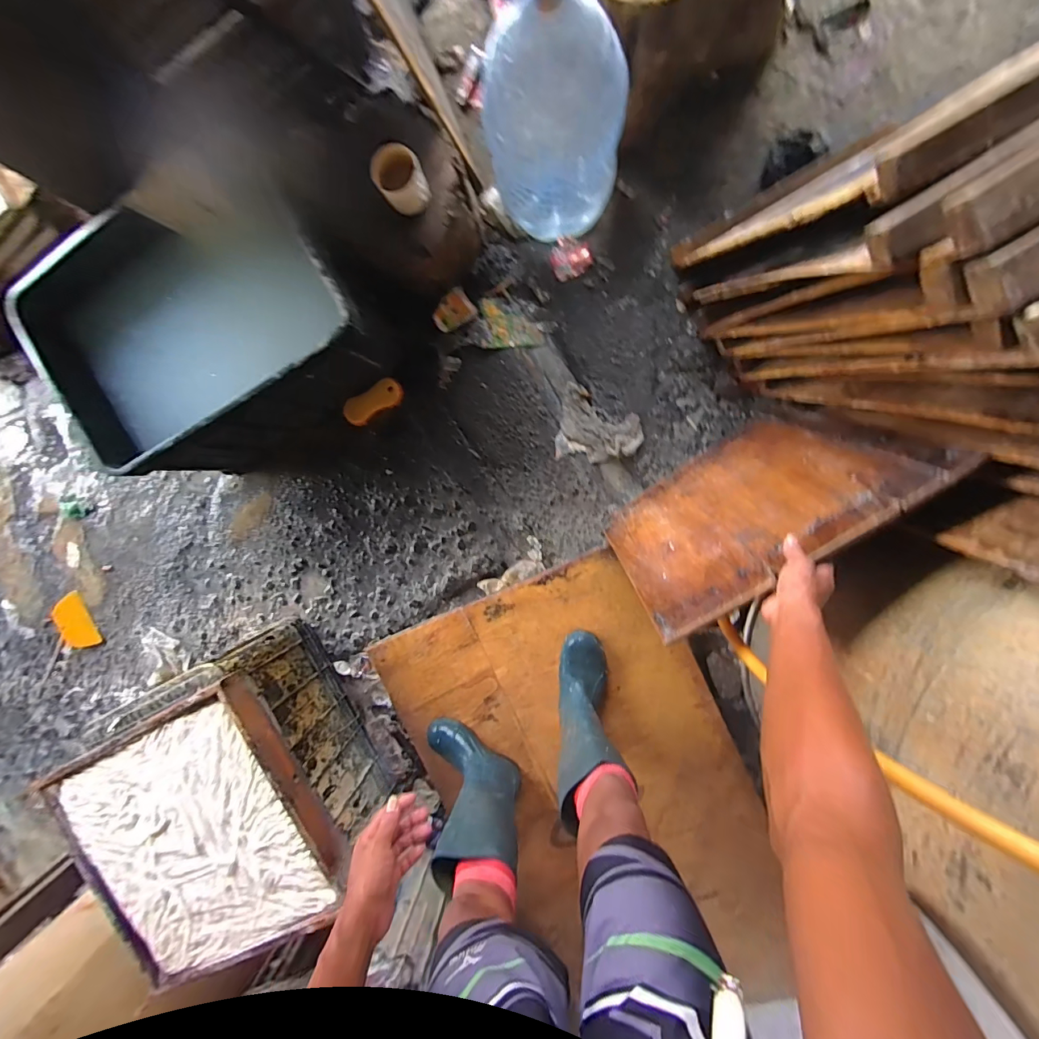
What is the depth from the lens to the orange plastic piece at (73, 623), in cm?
127.1
